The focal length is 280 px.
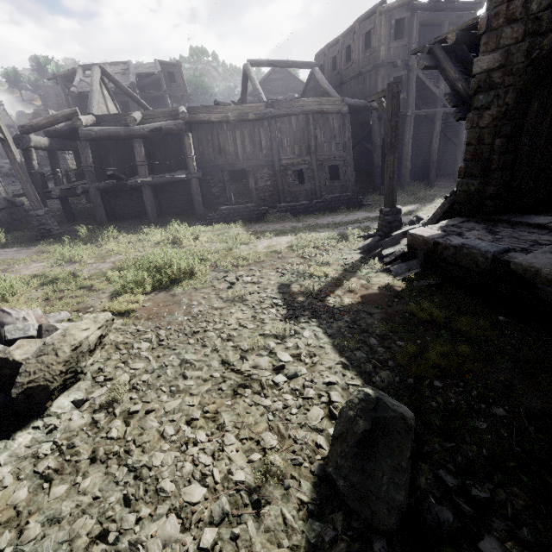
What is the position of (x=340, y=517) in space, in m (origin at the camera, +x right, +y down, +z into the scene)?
(0.61, 2.29, 2.62)

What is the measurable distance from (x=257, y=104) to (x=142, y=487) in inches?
680

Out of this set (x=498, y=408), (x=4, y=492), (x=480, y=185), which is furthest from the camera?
(x=480, y=185)

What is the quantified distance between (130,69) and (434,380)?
33.5 meters

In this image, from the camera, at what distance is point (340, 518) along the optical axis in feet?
8.55

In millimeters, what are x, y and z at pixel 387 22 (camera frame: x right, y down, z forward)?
(6545, -14833, 16172)

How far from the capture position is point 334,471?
271 cm

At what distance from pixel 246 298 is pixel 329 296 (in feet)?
6.33

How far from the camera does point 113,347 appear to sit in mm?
4965

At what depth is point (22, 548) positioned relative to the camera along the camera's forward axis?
250cm

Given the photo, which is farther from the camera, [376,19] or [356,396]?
[376,19]

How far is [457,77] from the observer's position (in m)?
8.00

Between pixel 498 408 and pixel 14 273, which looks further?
pixel 14 273

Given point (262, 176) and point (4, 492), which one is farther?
point (262, 176)

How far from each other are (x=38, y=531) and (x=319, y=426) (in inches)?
116

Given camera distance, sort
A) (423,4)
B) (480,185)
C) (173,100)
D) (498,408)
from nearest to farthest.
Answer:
(498,408) < (480,185) < (423,4) < (173,100)

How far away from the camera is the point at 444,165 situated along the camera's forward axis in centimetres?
2300

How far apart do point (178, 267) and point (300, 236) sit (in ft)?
15.9

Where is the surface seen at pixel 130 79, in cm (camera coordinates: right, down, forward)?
(-1256, -1695, 2384)

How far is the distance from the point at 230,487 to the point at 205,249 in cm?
750

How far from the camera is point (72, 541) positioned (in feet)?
8.30

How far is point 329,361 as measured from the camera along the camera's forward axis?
447 centimetres

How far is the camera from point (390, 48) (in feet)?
54.9
